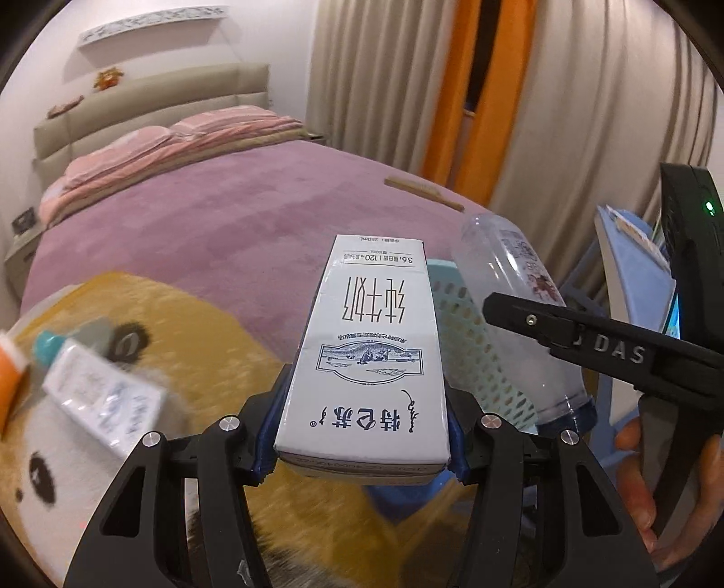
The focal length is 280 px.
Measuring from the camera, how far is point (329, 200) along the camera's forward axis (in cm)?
86.6

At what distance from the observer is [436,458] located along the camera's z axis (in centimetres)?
6.9

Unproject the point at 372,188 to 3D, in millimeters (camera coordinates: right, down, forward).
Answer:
(37, -413, 984)

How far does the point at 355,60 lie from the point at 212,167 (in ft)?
4.668

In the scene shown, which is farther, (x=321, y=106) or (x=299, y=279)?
(x=321, y=106)

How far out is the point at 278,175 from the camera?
101.1 centimetres

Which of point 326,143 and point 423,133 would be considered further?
point 326,143

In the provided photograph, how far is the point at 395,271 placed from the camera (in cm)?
13.4

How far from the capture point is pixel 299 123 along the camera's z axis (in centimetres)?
154.1

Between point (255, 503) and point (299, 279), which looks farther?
point (299, 279)

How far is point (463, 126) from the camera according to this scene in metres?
1.405

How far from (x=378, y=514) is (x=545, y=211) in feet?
5.475

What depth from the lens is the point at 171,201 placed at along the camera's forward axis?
78.4 cm

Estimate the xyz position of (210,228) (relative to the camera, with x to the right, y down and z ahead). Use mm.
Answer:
(-419, -197, 670)

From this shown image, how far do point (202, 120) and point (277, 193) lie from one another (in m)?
0.956

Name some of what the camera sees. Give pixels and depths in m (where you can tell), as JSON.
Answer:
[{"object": "bottle", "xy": [516, 290], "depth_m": 0.139}, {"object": "white milk carton", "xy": [369, 353], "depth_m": 0.099}, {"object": "white box", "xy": [100, 407]}, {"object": "round yellow rug", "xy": [190, 335], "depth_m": 0.198}, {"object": "basket", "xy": [466, 326], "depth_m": 0.402}]

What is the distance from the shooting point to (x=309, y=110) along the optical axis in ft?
6.865

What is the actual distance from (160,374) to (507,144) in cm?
176.2
